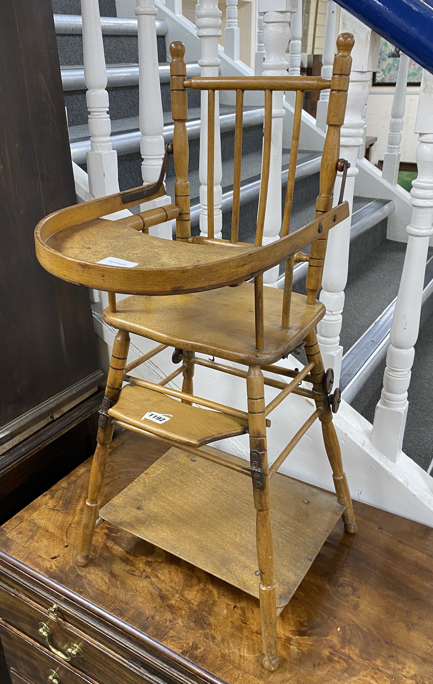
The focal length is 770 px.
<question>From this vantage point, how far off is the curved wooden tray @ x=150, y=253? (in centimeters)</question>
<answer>Around 101 centimeters</answer>
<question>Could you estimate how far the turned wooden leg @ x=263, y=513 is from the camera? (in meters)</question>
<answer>Around 1.07 meters</answer>
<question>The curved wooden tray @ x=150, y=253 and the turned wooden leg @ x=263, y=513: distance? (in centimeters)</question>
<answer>Around 39 centimeters</answer>
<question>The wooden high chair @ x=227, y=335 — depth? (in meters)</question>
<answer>Around 1.13 meters</answer>
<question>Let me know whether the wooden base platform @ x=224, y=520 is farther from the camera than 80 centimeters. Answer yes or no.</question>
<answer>Yes</answer>
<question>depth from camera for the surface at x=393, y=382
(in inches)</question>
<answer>Around 54 inches</answer>
